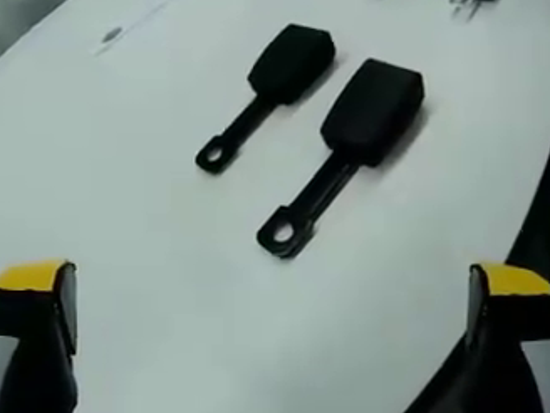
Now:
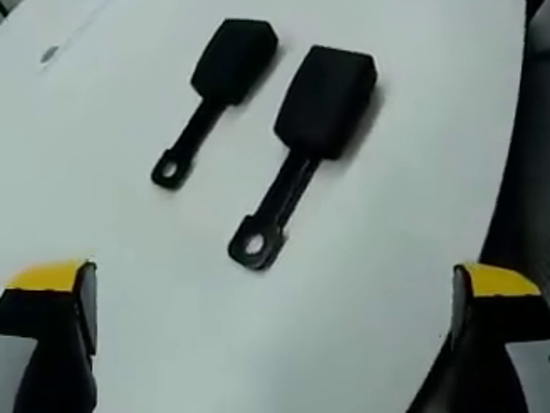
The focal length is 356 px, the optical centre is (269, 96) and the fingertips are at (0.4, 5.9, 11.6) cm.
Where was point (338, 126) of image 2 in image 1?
[381, 135]
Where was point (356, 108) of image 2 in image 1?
[401, 120]
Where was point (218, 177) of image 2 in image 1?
[260, 167]
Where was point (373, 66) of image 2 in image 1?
[421, 83]
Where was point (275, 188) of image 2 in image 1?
[313, 185]
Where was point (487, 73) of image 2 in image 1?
[530, 102]
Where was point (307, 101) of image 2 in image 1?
[355, 109]
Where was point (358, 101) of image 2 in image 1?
[403, 114]
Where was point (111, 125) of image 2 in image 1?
[162, 109]
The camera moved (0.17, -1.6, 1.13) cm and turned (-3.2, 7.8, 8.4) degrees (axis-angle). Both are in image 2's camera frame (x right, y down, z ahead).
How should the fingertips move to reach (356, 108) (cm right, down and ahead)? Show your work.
Match in image 1: (401, 120)
Lens distortion: small
Corrected for the turn = (401, 120) rotated by (3.2, -7.8, -8.4) degrees = (349, 84)
Disparity in y = 84 - 108 = -24 px
Pixels from centre = 84 - 96 = -12 px
Depth = (focal length * move down - pixels from centre * move ahead) / disparity = (356 * (-1.6) - (-12) * 1.13) / (-24) = (-569.6 - (-13.56)) / (-24) = -556.04 / (-24) = 23.2 cm
Right of the camera = (x - centre x) * depth / focal length = (356 - 269) * 23.2 / 356 = 5.7 cm
Down from the camera = (y - centre y) * depth / focal length = (108 - 96) * 23.2 / 356 = 0.8 cm
From the fingertips = (right, down, depth) - fingertips = (5.7, 0.8, 23.2) - (0.4, 5.9, 11.6) = (5.3, -5.1, 11.6) cm
Is that point where the fingertips would close? no
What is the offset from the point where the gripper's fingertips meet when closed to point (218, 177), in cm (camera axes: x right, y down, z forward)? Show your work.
Match in image 1: (260, 167)
Lens distortion: small
Corrected for the turn = (260, 167) rotated by (3.2, -7.8, -8.4) degrees = (221, 151)
Disparity in y = 151 - 177 = -26 px
Pixels from centre = 151 - 96 = 55 px
Depth = (focal length * move down - pixels from centre * move ahead) / disparity = (356 * (-1.6) - 55 * 1.13) / (-26) = (-569.6 - 62.15) / (-26) = -631.75 / (-26) = 24.3 cm
Right of the camera ≈ -3.5 cm
Down from the camera ≈ 5.7 cm
From the fingertips = (right, down, depth) - fingertips = (-3.5, 5.7, 24.3) - (0.4, 5.9, 11.6) = (-3.9, -0.2, 12.7) cm
Is that point where the fingertips would close? no
